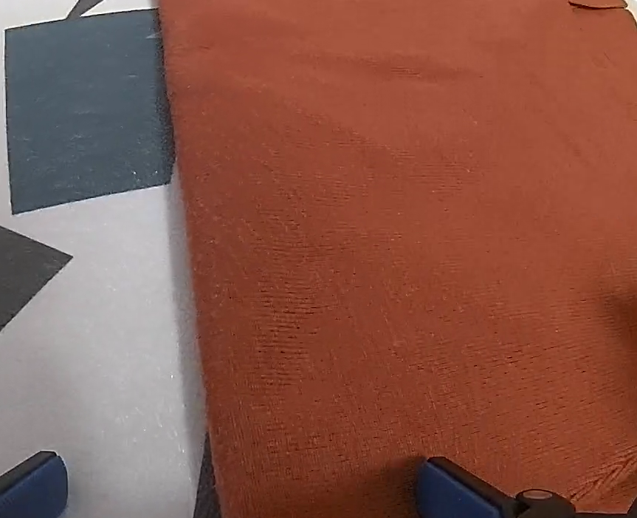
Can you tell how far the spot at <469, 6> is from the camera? 0.328 m
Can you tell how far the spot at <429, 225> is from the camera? 0.210 m
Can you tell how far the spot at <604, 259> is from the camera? 0.224 m
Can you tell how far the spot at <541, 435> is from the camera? 0.170 m
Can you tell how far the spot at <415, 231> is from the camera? 0.206 m
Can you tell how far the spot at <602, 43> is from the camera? 0.369 m
